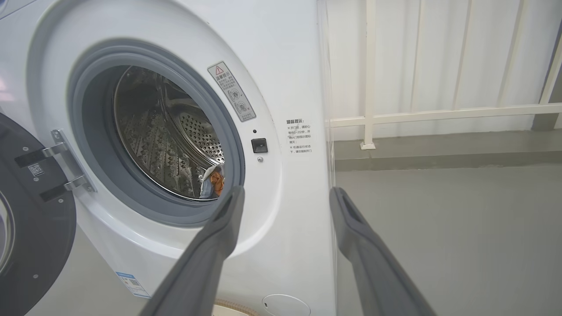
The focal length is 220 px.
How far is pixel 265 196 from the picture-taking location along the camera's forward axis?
0.348 m

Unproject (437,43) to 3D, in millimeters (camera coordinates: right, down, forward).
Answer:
(640, -468, 845)

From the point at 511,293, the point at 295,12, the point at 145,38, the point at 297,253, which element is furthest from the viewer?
the point at 511,293

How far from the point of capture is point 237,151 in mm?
321

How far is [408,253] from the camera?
0.598 m

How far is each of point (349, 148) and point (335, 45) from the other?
48.9 centimetres

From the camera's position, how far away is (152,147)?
61.0 cm

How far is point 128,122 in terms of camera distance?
0.490 m

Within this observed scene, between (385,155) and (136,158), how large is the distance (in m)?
0.972

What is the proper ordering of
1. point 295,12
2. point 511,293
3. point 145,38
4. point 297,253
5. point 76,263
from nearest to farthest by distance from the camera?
1. point 295,12
2. point 145,38
3. point 297,253
4. point 511,293
5. point 76,263

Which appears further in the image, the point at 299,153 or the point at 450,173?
the point at 450,173

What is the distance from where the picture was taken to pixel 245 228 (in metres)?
0.391

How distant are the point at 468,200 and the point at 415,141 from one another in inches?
15.93

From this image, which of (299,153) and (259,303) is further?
(259,303)

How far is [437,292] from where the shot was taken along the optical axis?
0.485m

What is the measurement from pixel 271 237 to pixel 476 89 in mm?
1095

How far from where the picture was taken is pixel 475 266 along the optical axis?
0.523 m

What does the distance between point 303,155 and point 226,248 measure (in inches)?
8.39

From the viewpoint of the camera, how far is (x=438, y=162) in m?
0.971

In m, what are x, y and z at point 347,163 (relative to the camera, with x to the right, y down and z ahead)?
(0.327, 0.028, 1.051)

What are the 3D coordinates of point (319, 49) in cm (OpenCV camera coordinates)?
(4.2, -11.7, 22.9)

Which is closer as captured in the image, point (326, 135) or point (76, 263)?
point (326, 135)

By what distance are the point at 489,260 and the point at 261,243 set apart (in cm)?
60.3
